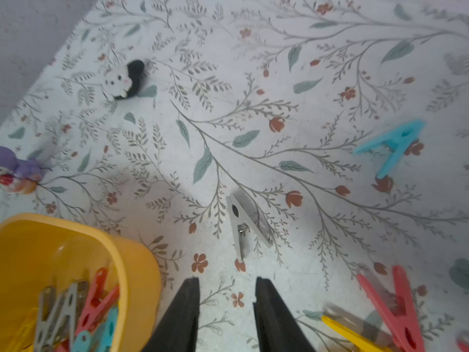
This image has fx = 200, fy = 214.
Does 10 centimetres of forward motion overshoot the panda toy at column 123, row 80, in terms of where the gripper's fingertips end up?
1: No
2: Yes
1

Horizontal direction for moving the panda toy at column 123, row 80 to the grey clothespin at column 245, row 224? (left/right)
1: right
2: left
1

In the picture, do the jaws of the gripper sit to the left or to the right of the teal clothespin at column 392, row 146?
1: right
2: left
2

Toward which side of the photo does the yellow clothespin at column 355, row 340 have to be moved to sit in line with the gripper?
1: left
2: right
1

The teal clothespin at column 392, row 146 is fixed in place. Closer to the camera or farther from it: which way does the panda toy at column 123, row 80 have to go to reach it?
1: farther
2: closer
2

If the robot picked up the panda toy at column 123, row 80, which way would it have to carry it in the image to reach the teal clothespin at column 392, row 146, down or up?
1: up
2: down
2

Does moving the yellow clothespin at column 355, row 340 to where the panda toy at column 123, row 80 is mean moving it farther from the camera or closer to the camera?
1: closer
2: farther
2

